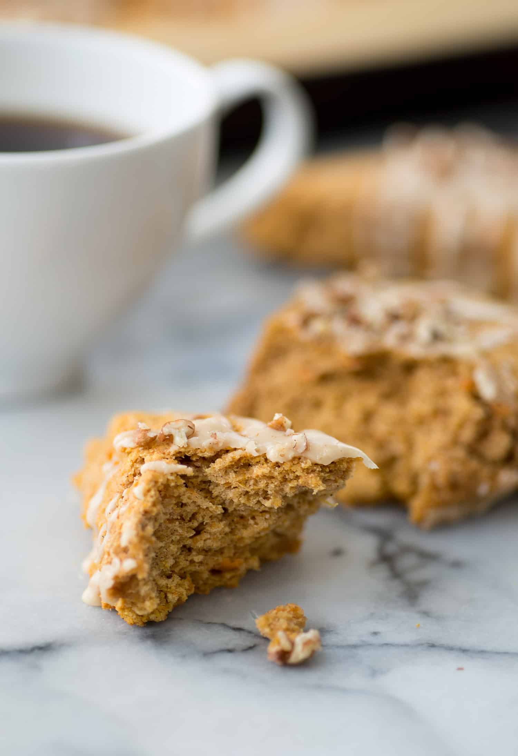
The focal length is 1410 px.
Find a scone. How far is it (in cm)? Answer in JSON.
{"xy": [197, 503], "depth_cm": 28.5}
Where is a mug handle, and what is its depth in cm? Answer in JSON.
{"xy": [268, 150], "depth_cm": 40.3}
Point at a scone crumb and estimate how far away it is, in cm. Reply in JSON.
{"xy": [288, 635], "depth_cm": 27.9}
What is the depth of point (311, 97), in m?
0.50
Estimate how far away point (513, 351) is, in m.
0.33
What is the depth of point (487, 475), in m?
0.32
